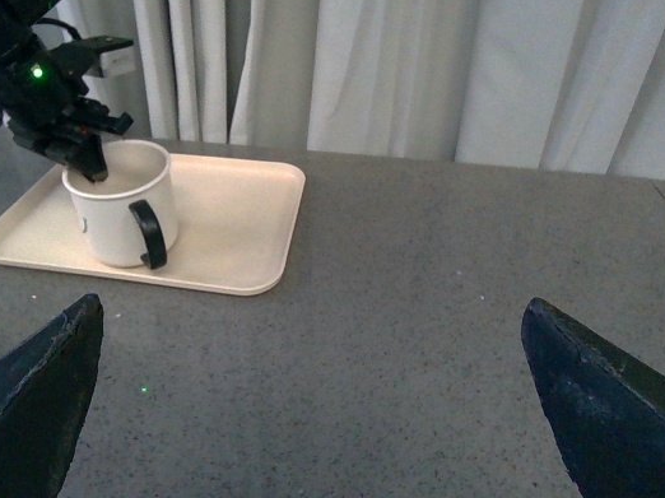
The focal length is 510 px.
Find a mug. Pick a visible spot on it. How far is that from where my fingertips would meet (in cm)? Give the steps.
Where the fingertips would meet: pixel (311, 312), depth ≈ 10.0 cm
Mug: pixel (128, 217), depth ≈ 43.6 cm
Forward = object depth - fingertip depth = 43.6 - 10.0 = 33.6 cm
Right of the fingertips ≈ -13.1 cm
Down from the fingertips ≈ -0.6 cm
Straight-line distance = sqrt(forward^2 + right^2 + down^2) = sqrt(33.6^2 + (-13.1)^2 + (-0.6)^2) = 36.1 cm
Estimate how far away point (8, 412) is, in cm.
6.9
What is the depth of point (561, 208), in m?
0.568
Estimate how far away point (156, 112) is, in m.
0.687
